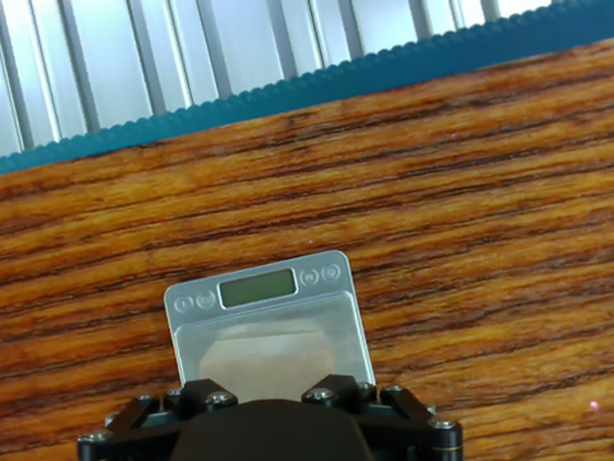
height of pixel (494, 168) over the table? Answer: Roughly 0.0 cm.
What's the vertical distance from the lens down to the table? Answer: Roughly 33.4 cm.
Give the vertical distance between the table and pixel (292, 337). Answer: Roughly 1.7 cm.
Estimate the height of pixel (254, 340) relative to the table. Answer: Roughly 2.0 cm.
